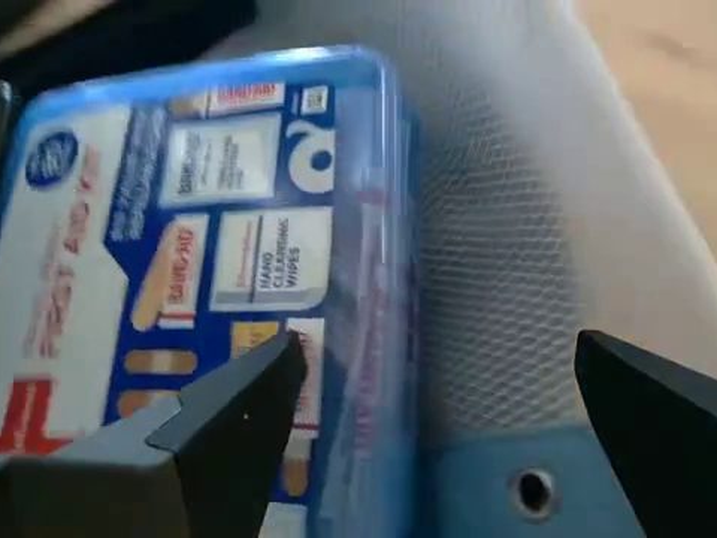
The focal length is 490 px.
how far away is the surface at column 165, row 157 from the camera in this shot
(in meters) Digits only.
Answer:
0.149
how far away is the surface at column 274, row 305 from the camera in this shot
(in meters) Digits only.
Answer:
0.123
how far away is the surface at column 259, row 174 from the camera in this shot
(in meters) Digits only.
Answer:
0.136
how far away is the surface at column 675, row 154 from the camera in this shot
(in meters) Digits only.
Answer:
0.183
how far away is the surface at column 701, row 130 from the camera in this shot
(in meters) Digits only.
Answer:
0.184
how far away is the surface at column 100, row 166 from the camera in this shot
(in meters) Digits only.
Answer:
0.155
